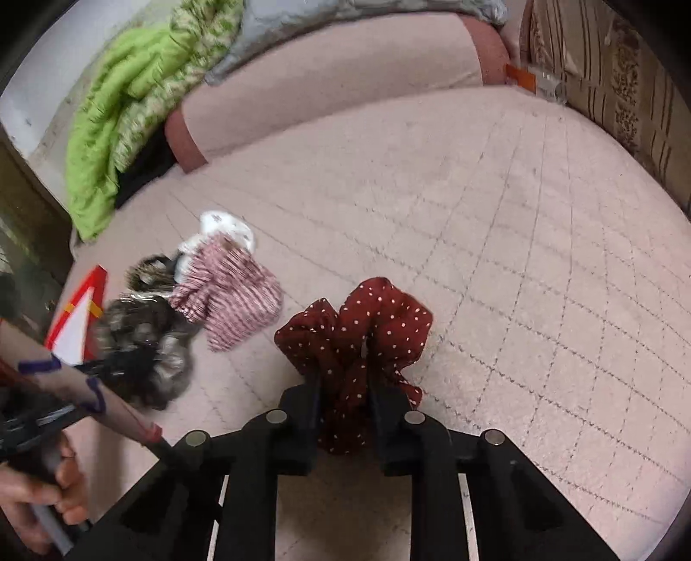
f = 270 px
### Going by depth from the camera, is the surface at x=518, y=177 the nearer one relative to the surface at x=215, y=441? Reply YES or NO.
NO

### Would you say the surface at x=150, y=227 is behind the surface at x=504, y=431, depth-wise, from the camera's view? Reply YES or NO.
YES

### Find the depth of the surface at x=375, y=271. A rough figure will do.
~185 mm

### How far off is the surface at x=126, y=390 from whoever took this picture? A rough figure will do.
~140 mm

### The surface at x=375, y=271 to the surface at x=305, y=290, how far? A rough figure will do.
~54 mm

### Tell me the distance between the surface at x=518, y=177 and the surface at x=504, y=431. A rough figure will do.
~216 mm

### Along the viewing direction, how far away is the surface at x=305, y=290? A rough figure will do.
~195 mm

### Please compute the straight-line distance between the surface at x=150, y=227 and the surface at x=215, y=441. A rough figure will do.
~462 mm

